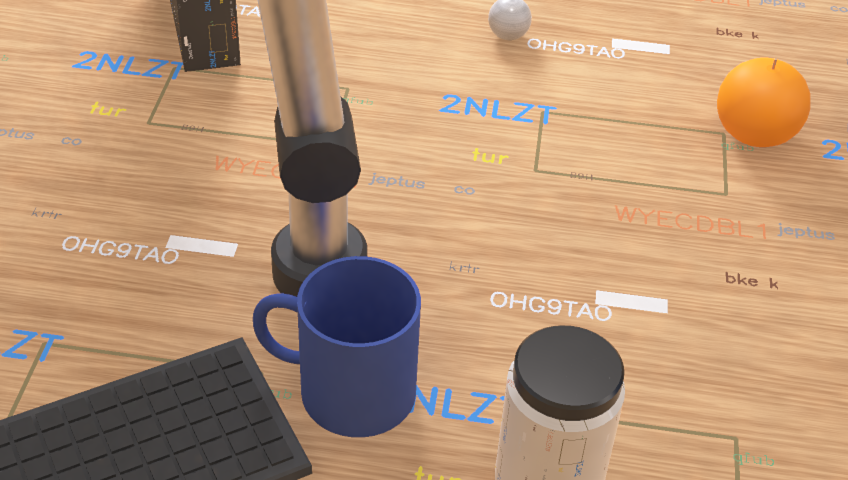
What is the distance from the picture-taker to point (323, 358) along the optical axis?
2.840ft

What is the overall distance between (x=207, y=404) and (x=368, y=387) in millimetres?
123

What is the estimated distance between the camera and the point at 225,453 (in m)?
0.88

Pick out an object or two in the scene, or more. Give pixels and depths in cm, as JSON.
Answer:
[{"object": "jar", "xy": [560, 407], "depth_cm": 78.4}]

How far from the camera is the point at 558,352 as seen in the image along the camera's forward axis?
813mm

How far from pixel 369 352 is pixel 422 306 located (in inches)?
6.41

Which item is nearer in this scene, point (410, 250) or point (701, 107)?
point (410, 250)

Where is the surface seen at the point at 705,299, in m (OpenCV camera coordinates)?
(0.226, 0.048, 1.028)

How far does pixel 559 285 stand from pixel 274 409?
26.0 centimetres

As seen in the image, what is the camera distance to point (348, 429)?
35.85 inches

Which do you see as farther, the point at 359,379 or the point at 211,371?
the point at 211,371

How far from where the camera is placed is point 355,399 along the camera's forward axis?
2.907ft

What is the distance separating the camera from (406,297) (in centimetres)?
90.8

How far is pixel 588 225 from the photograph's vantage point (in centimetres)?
108.4

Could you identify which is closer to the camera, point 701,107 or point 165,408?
point 165,408

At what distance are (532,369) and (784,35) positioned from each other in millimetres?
644

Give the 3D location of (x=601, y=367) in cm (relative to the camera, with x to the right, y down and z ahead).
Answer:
(11.2, 8.0, 80.6)

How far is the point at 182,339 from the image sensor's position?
3.202 feet
